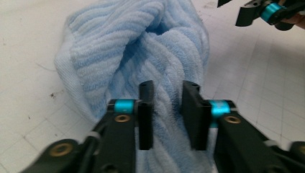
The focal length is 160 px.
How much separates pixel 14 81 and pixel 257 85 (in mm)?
281

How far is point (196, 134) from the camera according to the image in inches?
3.15

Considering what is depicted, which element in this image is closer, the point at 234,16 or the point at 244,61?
the point at 244,61

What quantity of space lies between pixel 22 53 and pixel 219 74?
0.245 meters

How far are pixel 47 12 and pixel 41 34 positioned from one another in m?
0.063

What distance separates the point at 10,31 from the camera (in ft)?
0.682

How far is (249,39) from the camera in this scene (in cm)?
28.2

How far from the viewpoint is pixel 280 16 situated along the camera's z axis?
5.75 inches

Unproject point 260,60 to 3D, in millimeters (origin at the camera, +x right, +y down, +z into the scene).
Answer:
(170, -40, 241)

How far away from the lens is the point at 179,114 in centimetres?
10.3

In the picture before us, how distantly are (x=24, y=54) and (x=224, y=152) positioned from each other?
0.226m

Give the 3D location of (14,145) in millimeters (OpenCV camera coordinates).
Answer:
(-106, 46, 120)

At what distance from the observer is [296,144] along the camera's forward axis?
5.9 cm

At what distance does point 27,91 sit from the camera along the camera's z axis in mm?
152

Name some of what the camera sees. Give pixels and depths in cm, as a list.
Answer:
- cloth (144, 61): 13.4 cm

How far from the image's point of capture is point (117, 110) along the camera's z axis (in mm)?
80

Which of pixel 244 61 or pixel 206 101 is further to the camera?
pixel 244 61

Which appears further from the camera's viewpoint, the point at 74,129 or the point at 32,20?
the point at 32,20
